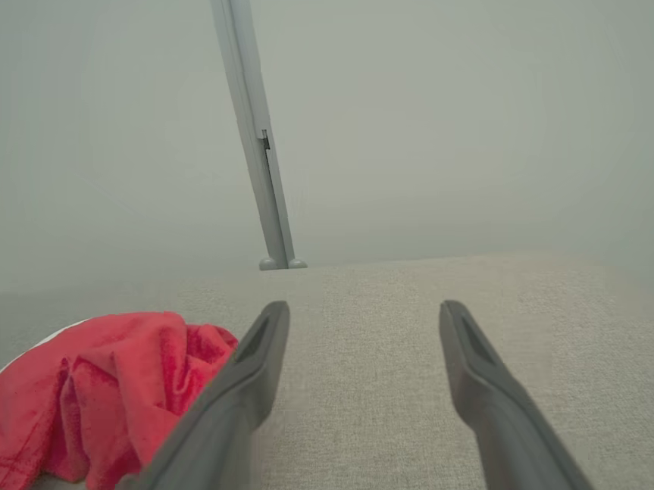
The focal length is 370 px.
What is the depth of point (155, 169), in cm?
72.9
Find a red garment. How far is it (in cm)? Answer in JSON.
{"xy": [82, 405], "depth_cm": 20.0}
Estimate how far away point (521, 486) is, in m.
0.06
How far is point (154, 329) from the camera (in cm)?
21.3
